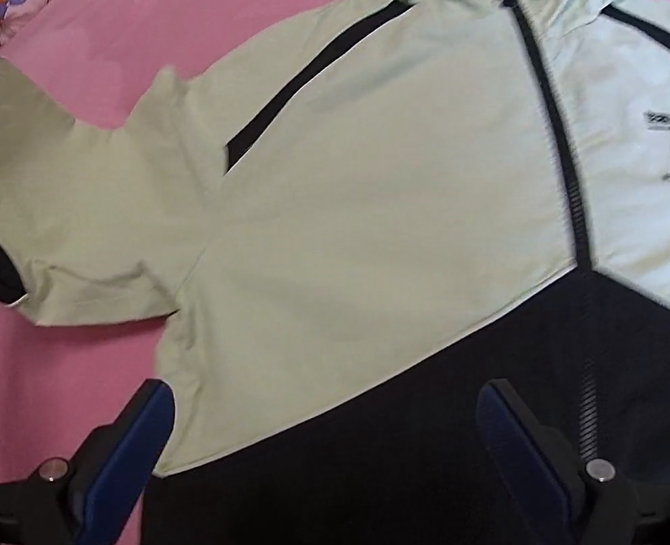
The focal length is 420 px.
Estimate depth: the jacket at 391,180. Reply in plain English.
Depth: 23.7 centimeters.

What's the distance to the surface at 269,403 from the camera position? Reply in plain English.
The surface at 269,403 sits about 21.6 centimeters away.

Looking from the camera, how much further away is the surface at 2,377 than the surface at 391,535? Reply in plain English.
Roughly 10.2 centimeters.

